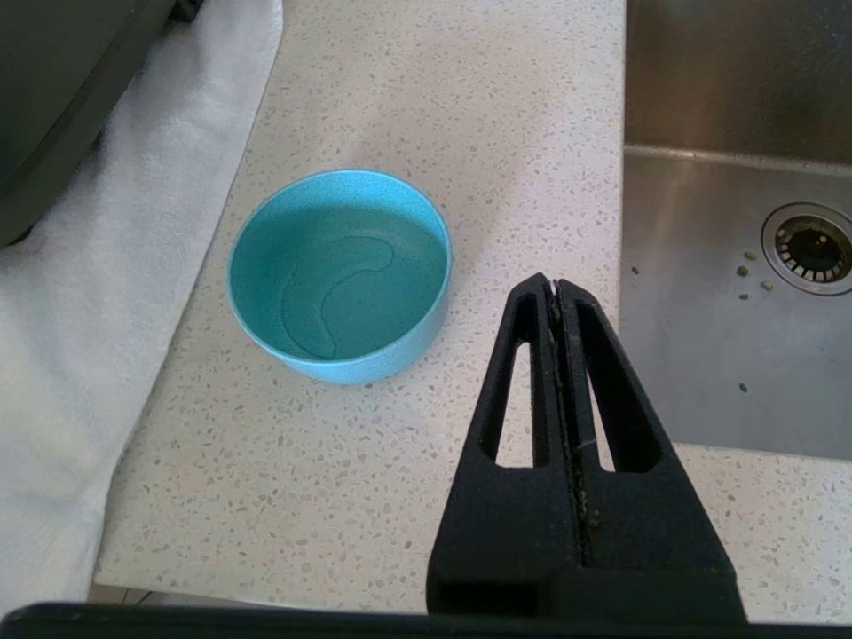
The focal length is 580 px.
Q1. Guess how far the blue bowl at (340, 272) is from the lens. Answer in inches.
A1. about 13.4 in

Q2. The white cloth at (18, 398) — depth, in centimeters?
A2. about 31.1 cm

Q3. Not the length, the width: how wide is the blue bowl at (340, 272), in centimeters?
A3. about 11.6 cm

